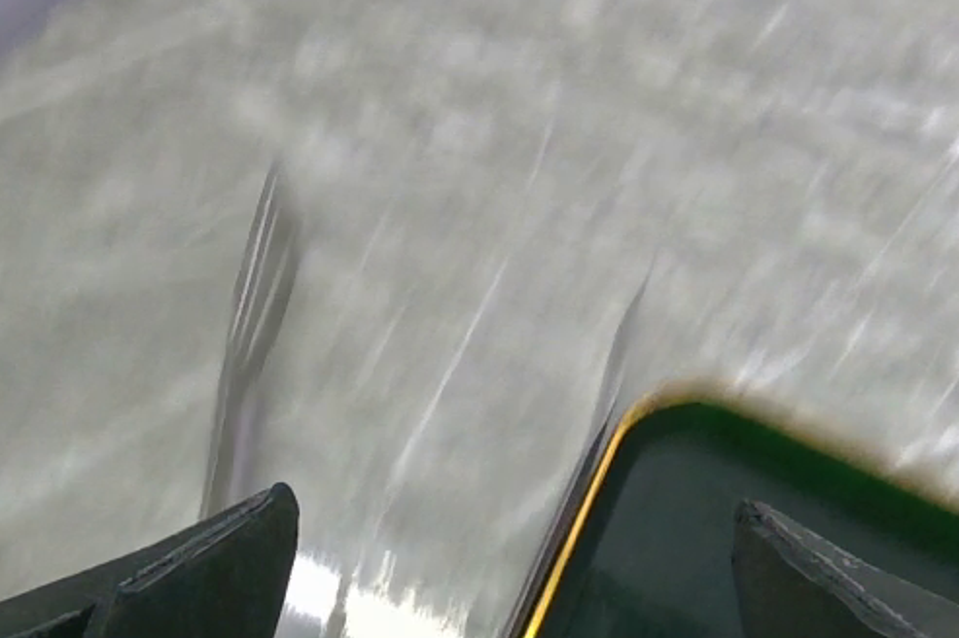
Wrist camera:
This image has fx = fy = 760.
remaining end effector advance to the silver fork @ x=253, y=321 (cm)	8.9
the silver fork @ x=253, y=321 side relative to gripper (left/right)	left
